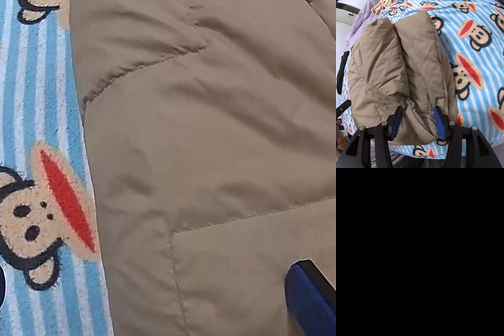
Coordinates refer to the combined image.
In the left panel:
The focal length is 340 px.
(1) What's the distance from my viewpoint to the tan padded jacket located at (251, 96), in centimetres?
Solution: 14 cm
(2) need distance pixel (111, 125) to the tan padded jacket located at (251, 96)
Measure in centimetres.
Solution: 6 cm
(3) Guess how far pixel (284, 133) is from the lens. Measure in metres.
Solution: 0.13 m
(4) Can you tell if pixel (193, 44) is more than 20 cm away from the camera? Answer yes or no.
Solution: No
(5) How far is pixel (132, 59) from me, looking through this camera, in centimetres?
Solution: 15 cm
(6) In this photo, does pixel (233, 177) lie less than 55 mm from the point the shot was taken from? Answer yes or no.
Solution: No
